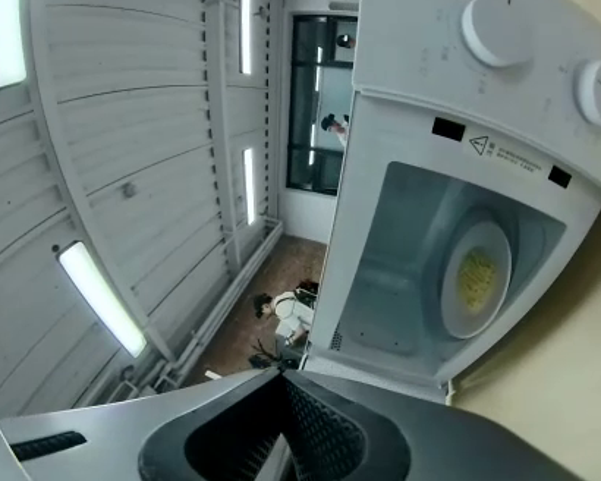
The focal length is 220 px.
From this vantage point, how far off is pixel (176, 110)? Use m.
The camera is 1.877 metres from pixel (176, 110).
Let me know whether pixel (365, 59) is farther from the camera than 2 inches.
yes
